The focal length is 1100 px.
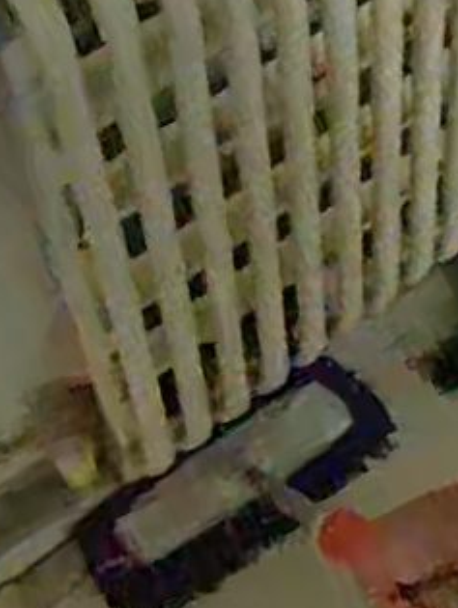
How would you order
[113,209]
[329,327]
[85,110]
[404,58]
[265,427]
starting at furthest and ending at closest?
[265,427] > [329,327] > [404,58] > [113,209] > [85,110]

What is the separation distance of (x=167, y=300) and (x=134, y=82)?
25.2cm

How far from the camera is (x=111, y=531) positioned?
126.4cm

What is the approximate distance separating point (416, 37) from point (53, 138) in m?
0.384

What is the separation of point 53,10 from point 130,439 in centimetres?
49.6

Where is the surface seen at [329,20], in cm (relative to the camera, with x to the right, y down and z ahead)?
(8.9, -24.8, 94.6)

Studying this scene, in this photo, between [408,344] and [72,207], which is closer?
[72,207]

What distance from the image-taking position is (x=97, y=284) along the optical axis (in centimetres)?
97.0

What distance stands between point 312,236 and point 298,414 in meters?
0.328

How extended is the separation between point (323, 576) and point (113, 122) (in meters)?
0.620

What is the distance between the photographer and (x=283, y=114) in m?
0.989

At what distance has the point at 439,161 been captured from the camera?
1.150 m

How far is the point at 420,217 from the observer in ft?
3.900

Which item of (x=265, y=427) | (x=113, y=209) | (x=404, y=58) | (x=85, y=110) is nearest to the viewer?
(x=85, y=110)

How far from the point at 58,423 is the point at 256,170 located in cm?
32.5

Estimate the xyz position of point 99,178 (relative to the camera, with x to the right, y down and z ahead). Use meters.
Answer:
(-0.106, -0.103, 0.892)

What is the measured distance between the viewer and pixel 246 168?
999mm

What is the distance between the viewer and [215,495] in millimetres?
1295

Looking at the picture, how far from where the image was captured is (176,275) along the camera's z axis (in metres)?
1.022

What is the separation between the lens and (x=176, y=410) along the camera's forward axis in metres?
1.116

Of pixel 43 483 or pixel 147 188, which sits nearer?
pixel 147 188

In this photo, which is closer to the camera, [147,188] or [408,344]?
[147,188]

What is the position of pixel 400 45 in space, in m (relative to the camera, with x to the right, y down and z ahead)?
(0.161, -0.241, 1.015)
